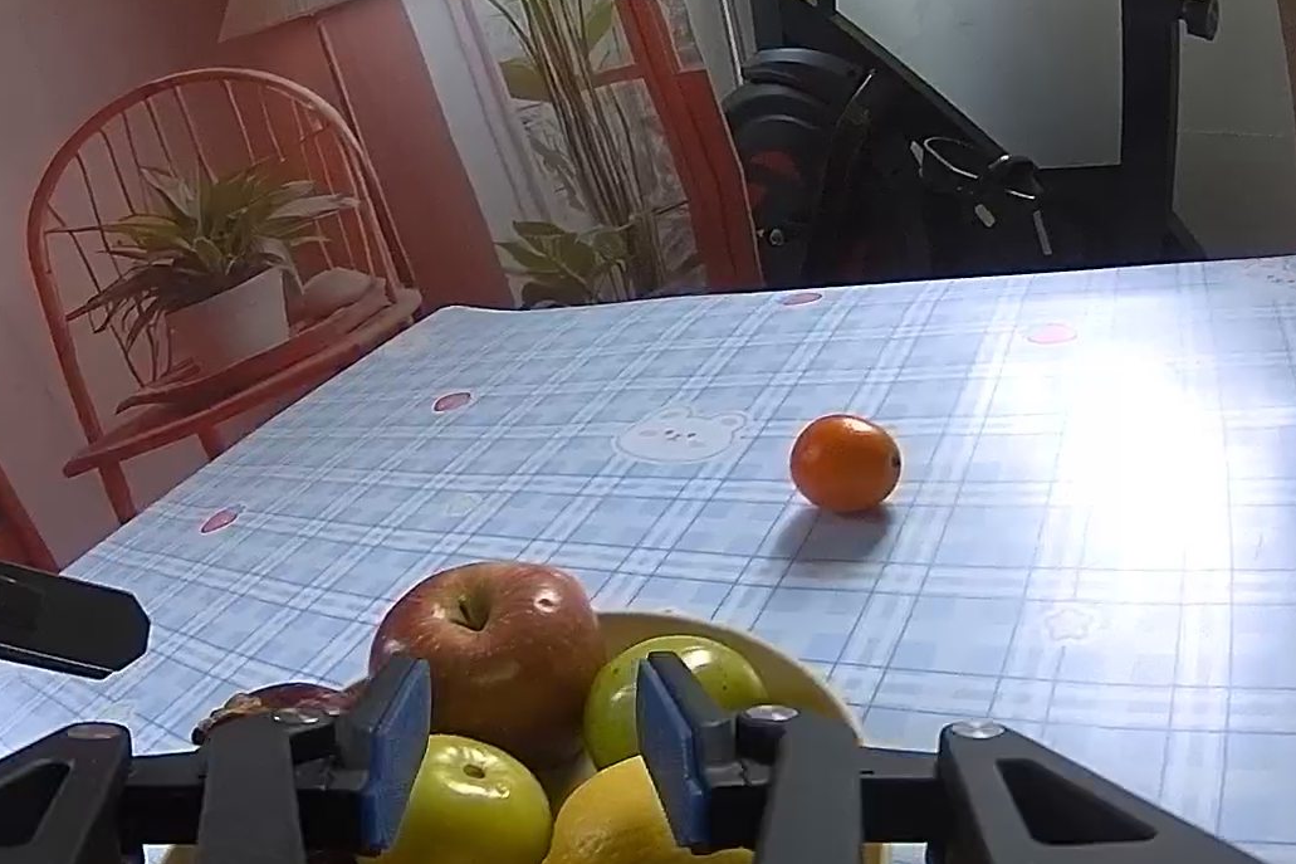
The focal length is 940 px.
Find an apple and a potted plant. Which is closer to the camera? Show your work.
Apple: at (513, 647), depth: about 22.7 cm
Potted plant: at (213, 267), depth: about 97.6 cm
Depths: 22.7 < 97.6
Closer: apple
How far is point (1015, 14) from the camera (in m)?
1.095
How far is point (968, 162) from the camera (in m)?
0.882
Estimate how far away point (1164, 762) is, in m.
0.174
